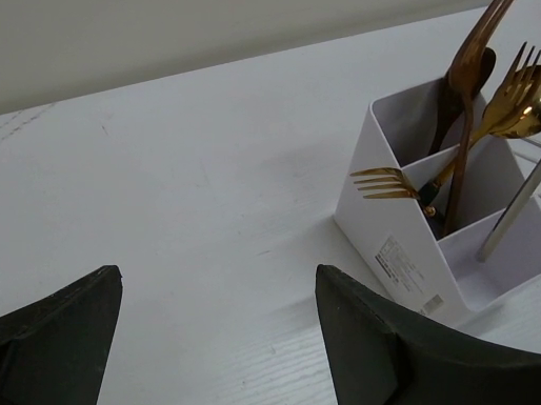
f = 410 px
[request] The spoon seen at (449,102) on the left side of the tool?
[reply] no
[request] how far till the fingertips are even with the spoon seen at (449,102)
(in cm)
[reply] about 18.6 centimetres
